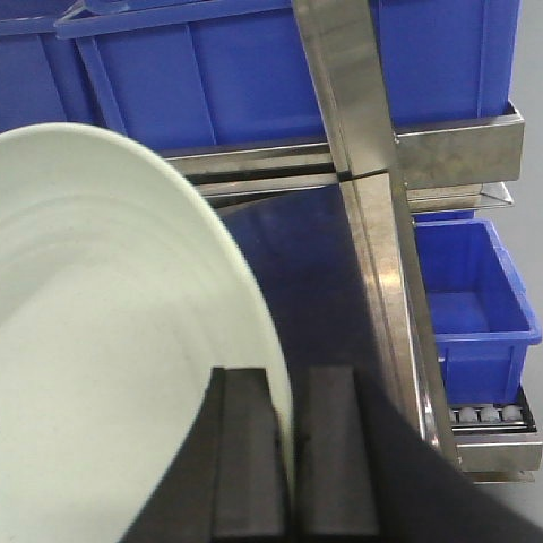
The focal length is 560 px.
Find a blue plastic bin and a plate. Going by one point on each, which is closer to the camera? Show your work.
Blue plastic bin: pixel (485, 322), depth ≈ 112.6 cm
Plate: pixel (93, 289), depth ≈ 17.9 cm
Depths: 17.9 < 112.6
Closer: plate
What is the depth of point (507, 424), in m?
0.95
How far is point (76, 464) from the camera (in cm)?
17.2
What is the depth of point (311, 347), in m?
0.37
